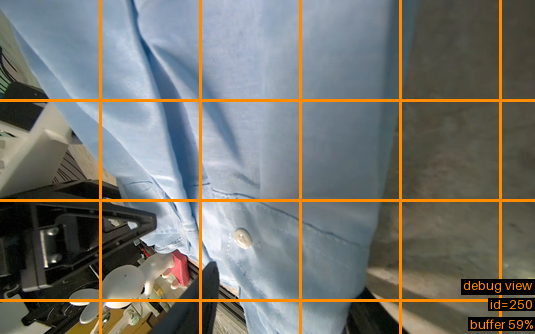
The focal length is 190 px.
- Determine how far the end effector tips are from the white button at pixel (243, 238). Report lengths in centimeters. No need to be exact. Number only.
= 2
